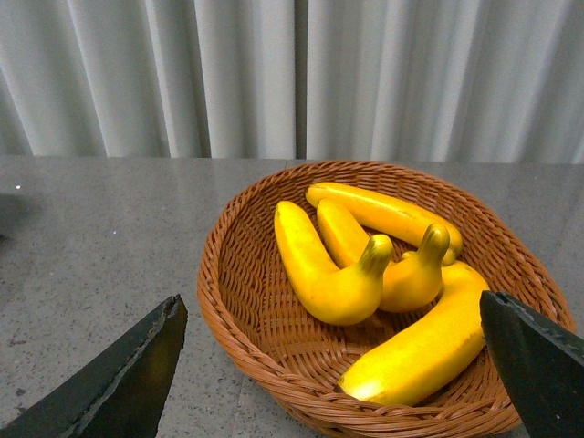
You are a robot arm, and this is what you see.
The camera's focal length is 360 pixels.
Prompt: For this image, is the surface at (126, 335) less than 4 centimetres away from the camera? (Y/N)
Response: N

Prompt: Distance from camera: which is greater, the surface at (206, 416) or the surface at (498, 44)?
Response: The surface at (498, 44)

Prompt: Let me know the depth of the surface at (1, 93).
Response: 62.2 centimetres

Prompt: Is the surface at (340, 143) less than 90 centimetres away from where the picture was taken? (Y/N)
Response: Y

